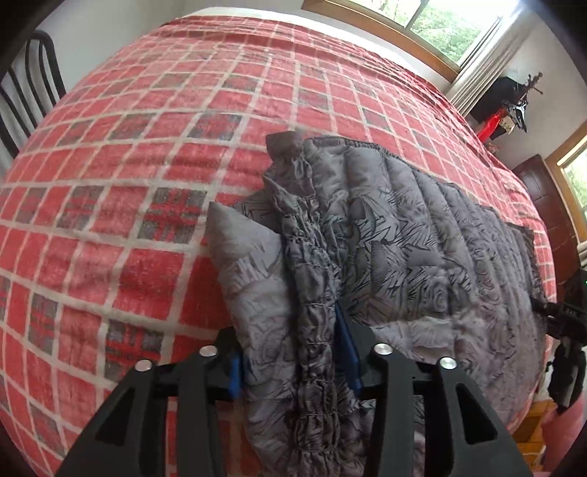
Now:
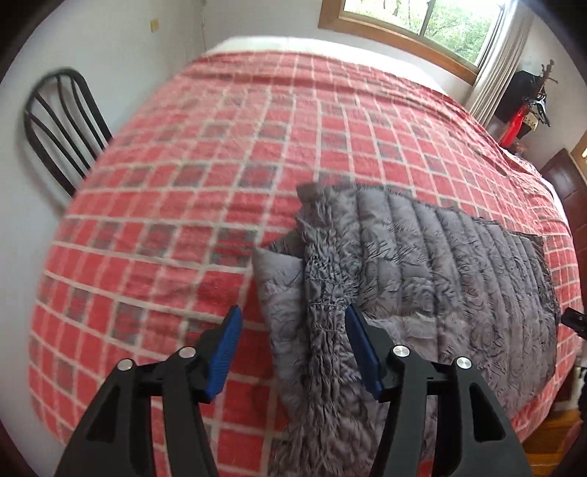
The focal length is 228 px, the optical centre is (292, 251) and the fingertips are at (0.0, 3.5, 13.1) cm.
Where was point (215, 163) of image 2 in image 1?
[165, 112]
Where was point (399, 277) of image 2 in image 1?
[404, 266]
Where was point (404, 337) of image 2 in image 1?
[410, 347]
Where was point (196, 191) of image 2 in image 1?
[136, 143]
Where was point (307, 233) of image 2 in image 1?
[283, 199]
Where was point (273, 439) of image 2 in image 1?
out of view
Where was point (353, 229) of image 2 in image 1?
[341, 199]
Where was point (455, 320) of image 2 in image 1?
[474, 319]
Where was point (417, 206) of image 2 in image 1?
[418, 174]
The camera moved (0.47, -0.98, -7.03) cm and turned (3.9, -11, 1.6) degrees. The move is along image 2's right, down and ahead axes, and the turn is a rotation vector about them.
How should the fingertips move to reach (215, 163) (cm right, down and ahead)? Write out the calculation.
Match in image 1: (165, 112)
Lens distortion: too large to triangulate
Depth ~ 27.9 cm
Right of the camera ~ -10.4 cm
Down from the camera ~ -11.8 cm
Offset = (right, down, depth) - fingertips = (-10.4, -11.8, 27.9) - (0.0, 3.5, 13.1) = (-10.4, -15.3, 14.8) cm
If I closed now, would that point be between the fingertips? no
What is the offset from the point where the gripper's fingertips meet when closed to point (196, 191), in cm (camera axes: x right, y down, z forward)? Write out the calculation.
Match in image 1: (136, 143)
Lens distortion: too large to triangulate
Depth ~ 25.6 cm
Right of the camera ~ -11.8 cm
Down from the camera ~ -7.4 cm
Offset = (right, down, depth) - fingertips = (-11.8, -7.4, 25.6) - (0.0, 3.5, 13.1) = (-11.8, -10.9, 12.5) cm
If I closed now, would that point be between the fingertips? no
